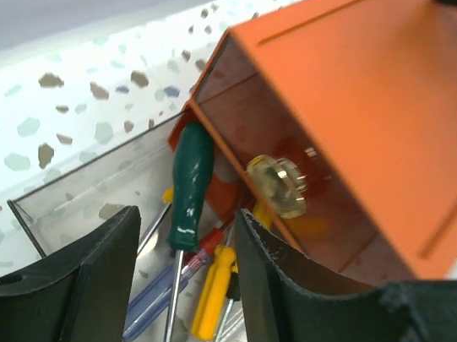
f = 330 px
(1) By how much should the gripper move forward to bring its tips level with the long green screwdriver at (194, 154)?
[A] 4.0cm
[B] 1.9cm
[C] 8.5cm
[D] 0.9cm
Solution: C
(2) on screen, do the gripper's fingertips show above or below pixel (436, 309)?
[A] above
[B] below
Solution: A
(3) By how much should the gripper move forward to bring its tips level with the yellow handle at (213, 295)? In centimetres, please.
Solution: 0.5cm.
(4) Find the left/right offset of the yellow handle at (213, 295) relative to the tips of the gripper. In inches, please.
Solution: Right 0.6in.
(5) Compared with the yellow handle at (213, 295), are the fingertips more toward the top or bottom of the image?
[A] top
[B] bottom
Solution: A
